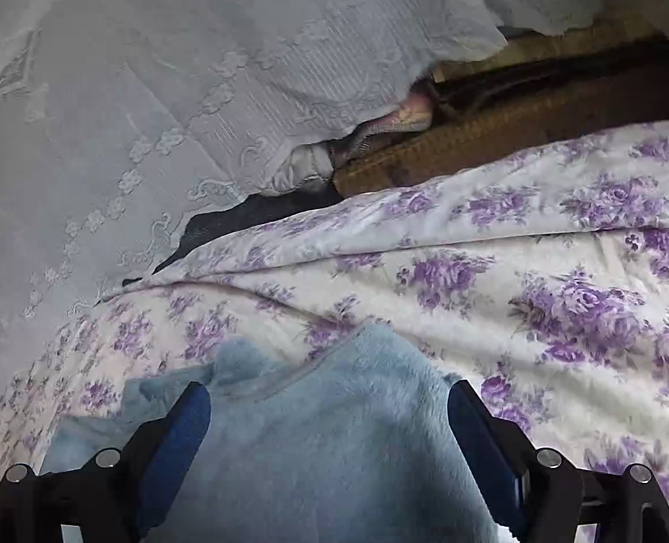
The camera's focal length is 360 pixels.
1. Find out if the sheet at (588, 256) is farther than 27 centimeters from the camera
no
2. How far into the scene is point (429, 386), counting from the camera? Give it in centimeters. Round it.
15
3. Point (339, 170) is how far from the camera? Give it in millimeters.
513
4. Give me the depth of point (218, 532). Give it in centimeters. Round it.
12
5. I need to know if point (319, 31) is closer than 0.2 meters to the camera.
no
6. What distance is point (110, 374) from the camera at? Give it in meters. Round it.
0.36
